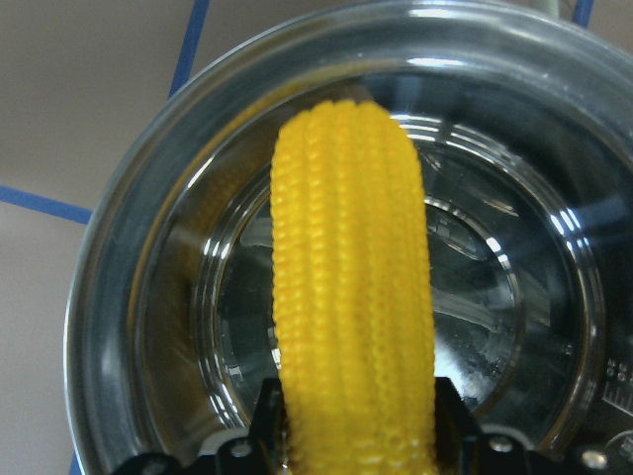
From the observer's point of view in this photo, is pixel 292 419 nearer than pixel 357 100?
Yes

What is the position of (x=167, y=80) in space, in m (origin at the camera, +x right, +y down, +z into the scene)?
(-0.100, -0.102, 0.299)

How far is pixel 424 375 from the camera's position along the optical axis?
13.9cm

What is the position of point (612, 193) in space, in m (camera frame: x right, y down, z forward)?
(0.114, -0.017, 0.178)

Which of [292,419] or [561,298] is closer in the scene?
[292,419]

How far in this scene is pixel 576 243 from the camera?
0.210m

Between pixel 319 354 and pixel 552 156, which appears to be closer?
pixel 319 354

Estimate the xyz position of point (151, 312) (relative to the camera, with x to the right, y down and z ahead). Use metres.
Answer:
(-0.068, 0.031, 0.185)

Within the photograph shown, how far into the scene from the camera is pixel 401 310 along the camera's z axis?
14.0cm

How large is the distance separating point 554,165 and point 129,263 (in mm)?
176

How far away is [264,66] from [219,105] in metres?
0.021

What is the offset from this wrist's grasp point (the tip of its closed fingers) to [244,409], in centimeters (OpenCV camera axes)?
(-5.0, 2.9, 7.1)

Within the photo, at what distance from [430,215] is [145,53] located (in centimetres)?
21.2

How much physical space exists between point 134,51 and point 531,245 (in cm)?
27.1

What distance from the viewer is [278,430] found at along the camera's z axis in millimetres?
131

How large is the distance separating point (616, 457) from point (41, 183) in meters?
0.333

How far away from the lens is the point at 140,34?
30.1 centimetres

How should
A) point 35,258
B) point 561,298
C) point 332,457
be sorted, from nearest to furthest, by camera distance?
point 332,457 → point 561,298 → point 35,258

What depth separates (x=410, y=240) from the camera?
14.9 centimetres

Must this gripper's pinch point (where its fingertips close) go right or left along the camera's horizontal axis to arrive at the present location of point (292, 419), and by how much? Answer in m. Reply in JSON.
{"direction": "left", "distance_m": 0.020}

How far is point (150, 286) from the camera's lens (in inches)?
7.14

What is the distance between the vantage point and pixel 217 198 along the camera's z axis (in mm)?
199

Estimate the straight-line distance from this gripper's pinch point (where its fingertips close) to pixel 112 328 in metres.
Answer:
0.092

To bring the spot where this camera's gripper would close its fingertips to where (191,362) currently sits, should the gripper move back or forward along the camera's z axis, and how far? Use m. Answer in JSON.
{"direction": "forward", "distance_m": 0.055}

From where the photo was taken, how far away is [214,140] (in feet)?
0.562

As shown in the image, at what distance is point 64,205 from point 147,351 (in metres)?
0.168

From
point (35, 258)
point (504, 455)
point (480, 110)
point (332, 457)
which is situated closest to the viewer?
point (504, 455)
